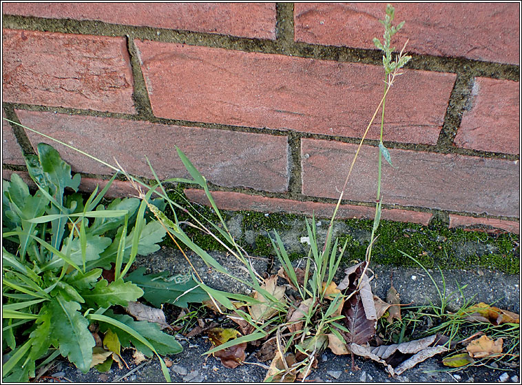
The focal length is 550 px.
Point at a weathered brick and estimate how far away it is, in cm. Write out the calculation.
Pixel: (290, 93)
Opposite edges: (144, 76), (445, 110)
Span in pixels = √((445 − 144)² + (110 − 76)²) = 303 px
Real span ≈ 20.7 cm
Depth = focal length × real span ÷ span in pixels = 550 × 20.7 ÷ 303 = 37.6 cm
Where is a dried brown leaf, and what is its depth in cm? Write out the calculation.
Pixel: (403, 352)
Opposite edges: (350, 350), (447, 348)
Span in pixels = √((447 − 350)² + (350 − 348)²) = 97 px
Real span ≈ 6.9 cm
Depth = focal length × real span ÷ span in pixels = 550 × 6.9 ÷ 97 = 39.1 cm
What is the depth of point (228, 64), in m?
0.371
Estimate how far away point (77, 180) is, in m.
0.447
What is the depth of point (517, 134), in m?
0.378
